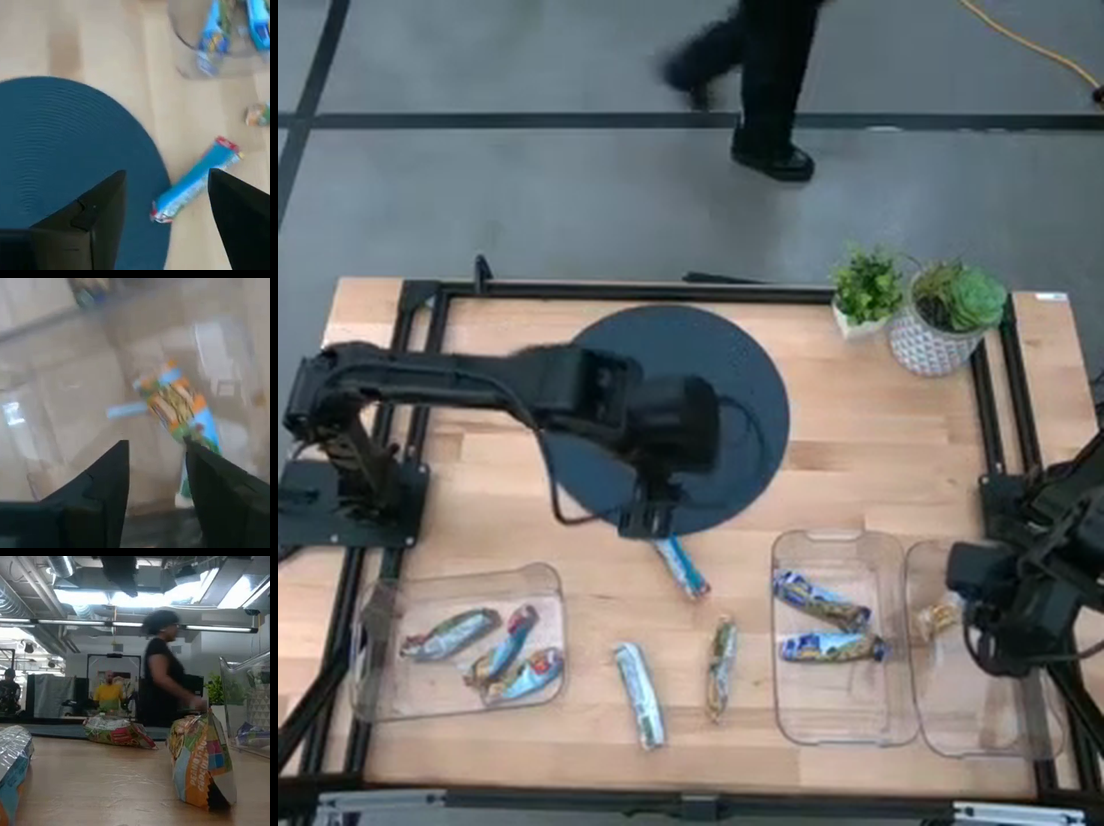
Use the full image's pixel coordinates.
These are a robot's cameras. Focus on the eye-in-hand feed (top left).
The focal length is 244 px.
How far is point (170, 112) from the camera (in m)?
0.328
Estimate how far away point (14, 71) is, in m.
0.349
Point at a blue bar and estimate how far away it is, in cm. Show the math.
Location: (196, 180)
Opposite edges: (155, 221), (233, 143)
Apparent span = sqrt((233 - 155)^2 + (221 - 143)^2) = 110 px
True span ≈ 13.4 cm
Depth = focal length * true span / apparent span = 244 * 13.4 / 110 = 29.7 cm
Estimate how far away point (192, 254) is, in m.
0.305
